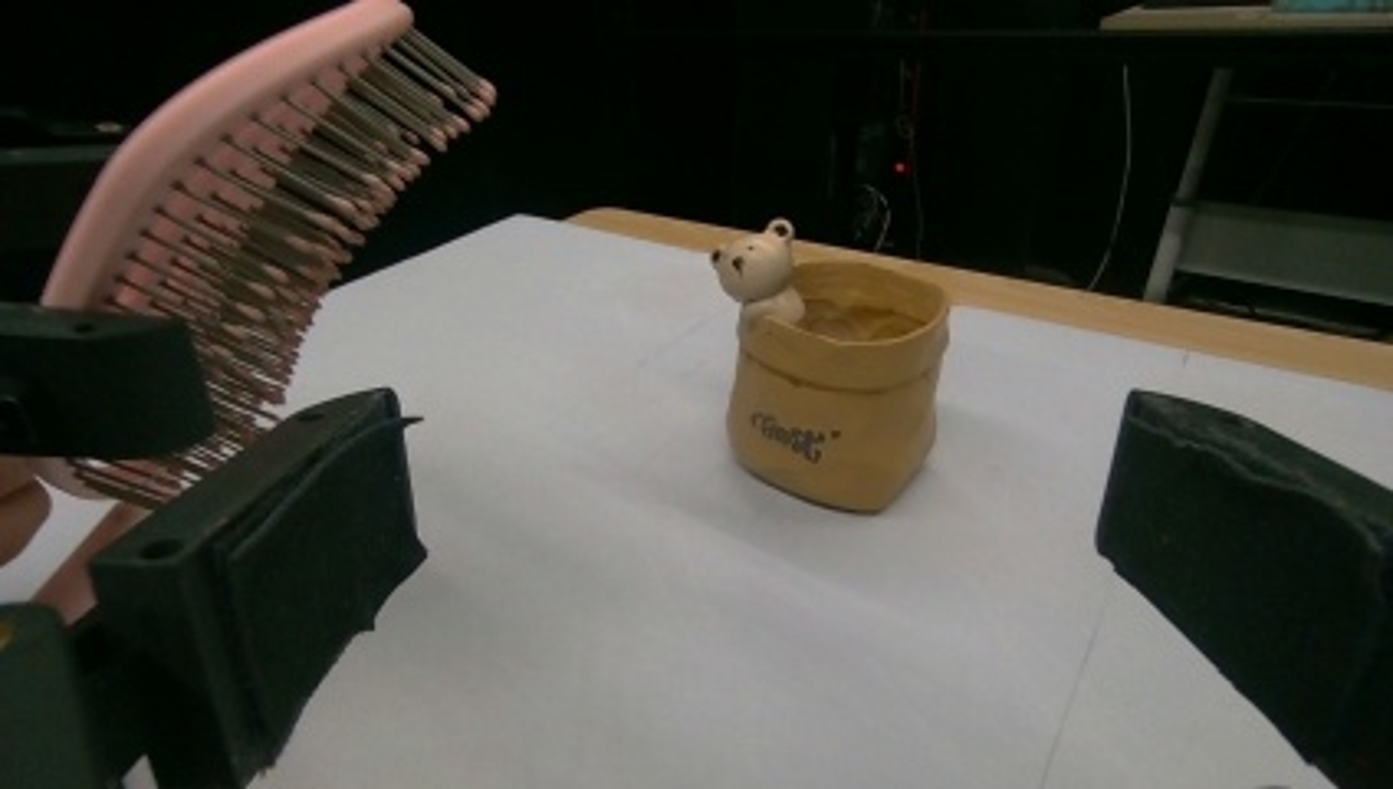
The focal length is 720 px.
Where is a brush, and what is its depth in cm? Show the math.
Location: (254, 179)
Endpoints: (108, 161), (316, 306)
Apparent span = sqrt((316 - 108)^2 + (306 - 161)^2) = 254 px
Real span: about 4.1 cm
Distance = focal length * real span / apparent span = 720 * 4.1 / 254 = 11.6 cm
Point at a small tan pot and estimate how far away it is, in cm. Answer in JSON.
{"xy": [829, 415], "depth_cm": 25.5}
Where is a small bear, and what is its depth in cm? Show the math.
Location: (750, 261)
Endpoints: (750, 234), (767, 314)
Apparent span = sqrt((767 - 750)^2 + (314 - 234)^2) = 82 px
Real span: about 2.9 cm
Distance = focal length * real span / apparent span = 720 * 2.9 / 82 = 25.5 cm
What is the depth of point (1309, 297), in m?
1.467
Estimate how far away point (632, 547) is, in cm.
27.2
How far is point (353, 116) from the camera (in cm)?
11.7
